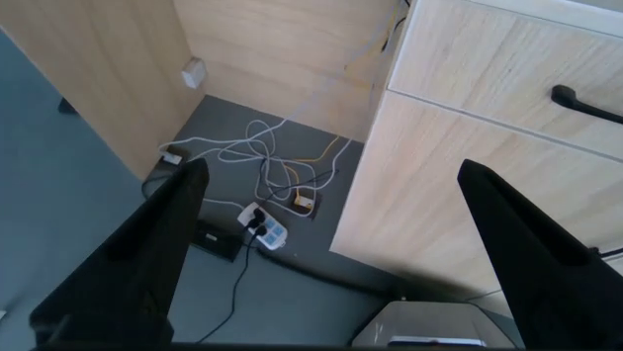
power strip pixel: [263, 227]
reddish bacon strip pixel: not in frame
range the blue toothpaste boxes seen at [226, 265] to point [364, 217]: no blue toothpaste boxes in view
